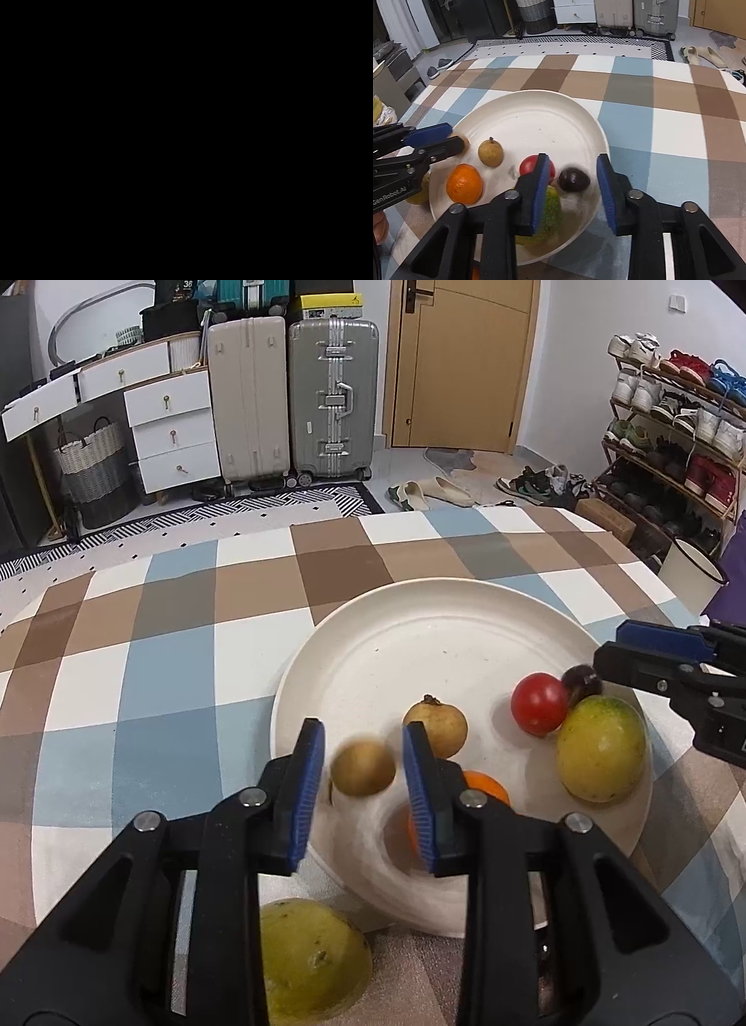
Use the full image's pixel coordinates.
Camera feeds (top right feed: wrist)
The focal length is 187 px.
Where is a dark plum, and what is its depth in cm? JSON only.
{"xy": [573, 180], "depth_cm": 14.2}
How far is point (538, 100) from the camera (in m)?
0.228
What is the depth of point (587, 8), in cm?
132.7
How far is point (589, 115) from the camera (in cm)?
18.7
